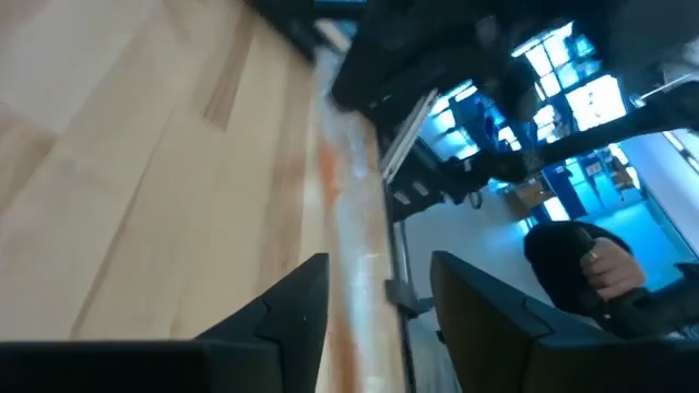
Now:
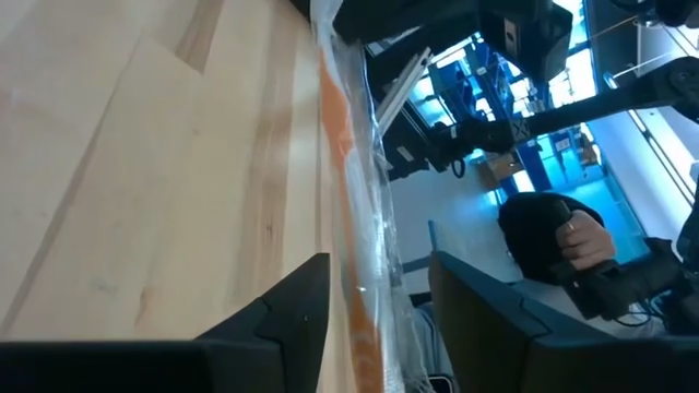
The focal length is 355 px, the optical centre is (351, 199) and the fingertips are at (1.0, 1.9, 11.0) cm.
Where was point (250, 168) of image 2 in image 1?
[267, 211]
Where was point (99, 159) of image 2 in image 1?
[139, 212]
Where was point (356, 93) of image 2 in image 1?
[345, 151]
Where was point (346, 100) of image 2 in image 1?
[337, 157]
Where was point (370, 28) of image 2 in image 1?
[362, 95]
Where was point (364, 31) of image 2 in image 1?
[357, 98]
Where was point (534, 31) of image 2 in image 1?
[509, 81]
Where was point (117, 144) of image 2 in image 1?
[153, 198]
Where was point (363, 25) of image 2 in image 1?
[356, 93]
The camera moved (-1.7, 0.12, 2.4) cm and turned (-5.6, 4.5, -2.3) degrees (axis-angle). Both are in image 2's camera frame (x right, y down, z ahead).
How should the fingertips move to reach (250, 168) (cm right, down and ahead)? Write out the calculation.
Same point in image 1: (267, 211)
Lens distortion: small
Without the rotation = (267, 211) rotated by (5.6, -4.5, 2.3) degrees = (237, 172)
Disparity in x = 237 - 250 = -13 px
Pixels from centre = 237 - 351 = -114 px
Depth = (focal length * move right - pixels from centre * move ahead) / disparity = (355 * (-1.7) - (-114) * 2.4) / (-13) = (-603.5 - (-273.6)) / (-13) = -329.9 / (-13) = 25.4 cm
Right of the camera = (x - centre x) * depth / focal length = (250 - 351) * 25.4 / 355 = -7.2 cm
Down from the camera = (y - centre y) * depth / focal length = (168 - 199) * 25.4 / 355 = -2.2 cm
From the fingertips = (right, down, depth) - fingertips = (-7.2, -2.2, 25.4) - (1.0, 1.9, 11.0) = (-8.2, -4.1, 14.4) cm
Between the fingers? no
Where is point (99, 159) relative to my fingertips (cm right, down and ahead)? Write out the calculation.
Same point in image 1: (139, 212)
Lens distortion: small
Without the rotation = (139, 212) rotated by (5.6, -4.5, 2.3) degrees = (99, 167)
Disparity in y = 167 - 159 = 8 px, too small to triangulate
Depth ≈ 17.1 cm
Right of the camera ≈ -12.3 cm
Down from the camera ≈ -2.0 cm
From the fingertips = (right, down, depth) - fingertips = (-12.3, -2.0, 17.1) - (1.0, 1.9, 11.0) = (-13.3, -3.9, 6.1) cm
Between the fingers? no
